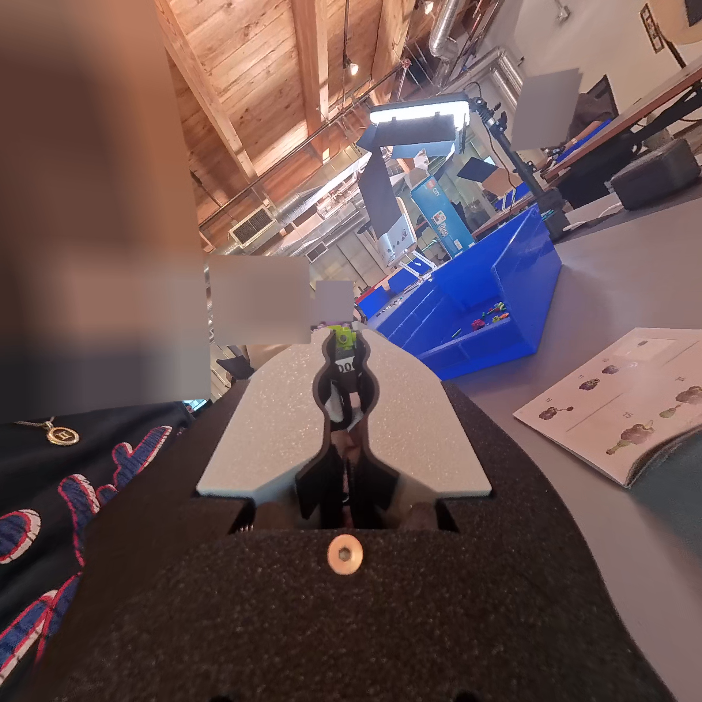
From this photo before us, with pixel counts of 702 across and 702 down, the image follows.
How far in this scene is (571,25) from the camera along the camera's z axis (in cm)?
371.4

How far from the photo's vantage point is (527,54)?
4326mm

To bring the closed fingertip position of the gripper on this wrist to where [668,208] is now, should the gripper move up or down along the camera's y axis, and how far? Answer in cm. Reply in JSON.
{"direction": "up", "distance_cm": 17.7}

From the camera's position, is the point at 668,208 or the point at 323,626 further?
the point at 668,208

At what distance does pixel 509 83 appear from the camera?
4.667 meters

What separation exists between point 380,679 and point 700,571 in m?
0.151

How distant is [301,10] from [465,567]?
420.9 cm

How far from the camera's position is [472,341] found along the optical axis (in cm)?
31.7

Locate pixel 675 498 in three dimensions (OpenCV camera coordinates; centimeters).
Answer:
(14.6, 6.6, 13.2)

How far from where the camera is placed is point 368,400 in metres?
0.105

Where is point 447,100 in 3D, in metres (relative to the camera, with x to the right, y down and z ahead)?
(0.257, -0.666, 0.783)

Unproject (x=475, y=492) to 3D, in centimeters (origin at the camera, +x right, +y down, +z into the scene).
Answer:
(2.7, 3.1, 6.4)

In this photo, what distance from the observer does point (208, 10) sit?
7.851 ft

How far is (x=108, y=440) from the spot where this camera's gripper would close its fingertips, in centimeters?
21.2

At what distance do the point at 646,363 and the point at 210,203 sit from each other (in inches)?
205.22

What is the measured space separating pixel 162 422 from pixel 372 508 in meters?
0.221

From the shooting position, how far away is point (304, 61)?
10.918ft

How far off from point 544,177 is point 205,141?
358.7cm

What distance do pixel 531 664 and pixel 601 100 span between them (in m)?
3.622

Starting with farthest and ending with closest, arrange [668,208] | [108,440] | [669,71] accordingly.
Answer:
[669,71]
[668,208]
[108,440]

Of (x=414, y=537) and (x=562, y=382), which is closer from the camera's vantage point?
(x=414, y=537)

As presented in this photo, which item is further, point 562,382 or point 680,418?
point 562,382

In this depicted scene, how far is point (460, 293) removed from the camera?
23.08 inches

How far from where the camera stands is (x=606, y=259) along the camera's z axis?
0.377 meters

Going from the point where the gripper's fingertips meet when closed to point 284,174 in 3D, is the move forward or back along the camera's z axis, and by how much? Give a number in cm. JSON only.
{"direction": "forward", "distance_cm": 465.5}

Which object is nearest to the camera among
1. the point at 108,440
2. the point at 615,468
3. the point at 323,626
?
the point at 323,626

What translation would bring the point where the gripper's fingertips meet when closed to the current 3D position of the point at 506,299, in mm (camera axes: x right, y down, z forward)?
(149, -41, 133)
